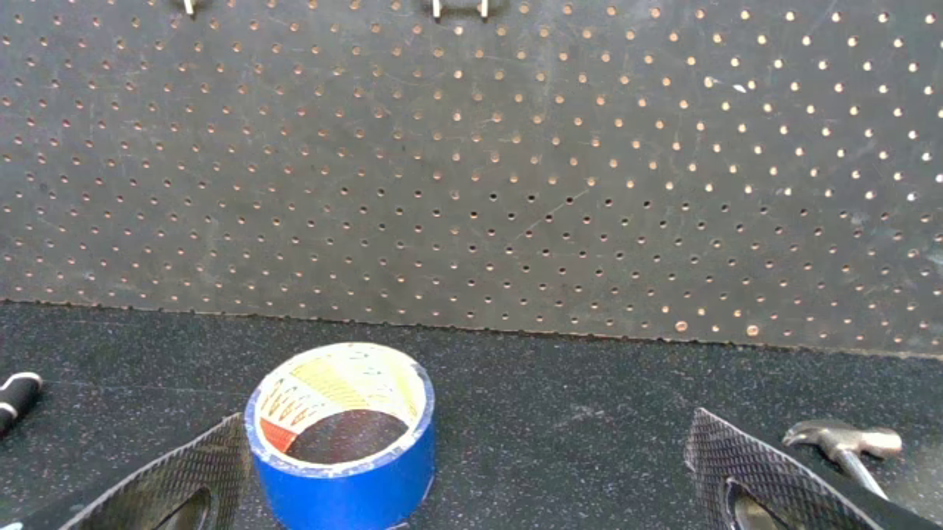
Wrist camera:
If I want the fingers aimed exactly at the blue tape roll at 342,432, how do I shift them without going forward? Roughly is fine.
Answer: That's 77mm to the left and 145mm down.
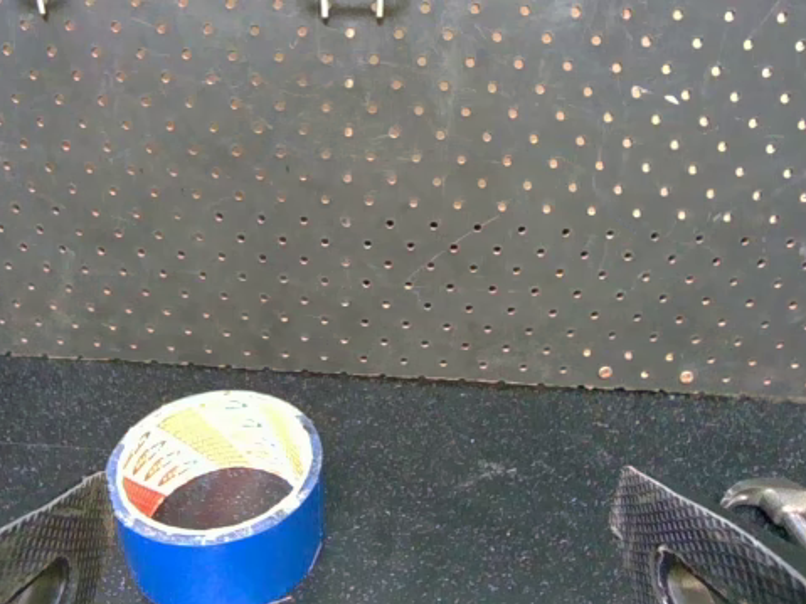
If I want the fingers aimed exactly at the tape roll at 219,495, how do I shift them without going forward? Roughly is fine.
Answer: That's 77mm to the left and 144mm down.
